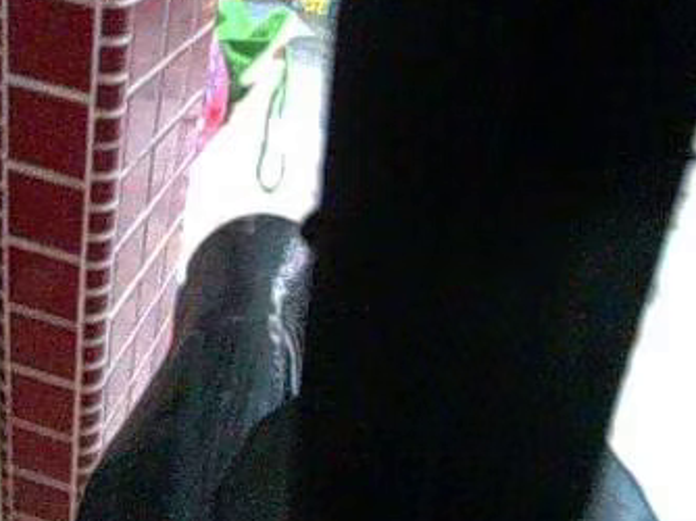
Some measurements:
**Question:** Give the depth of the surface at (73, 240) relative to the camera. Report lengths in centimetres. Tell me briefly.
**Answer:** 46.8 centimeters.

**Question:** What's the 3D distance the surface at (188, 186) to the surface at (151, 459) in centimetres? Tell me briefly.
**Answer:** Somewhere around 56.7 centimeters.

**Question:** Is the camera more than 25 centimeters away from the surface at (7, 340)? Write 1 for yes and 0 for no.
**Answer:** 1

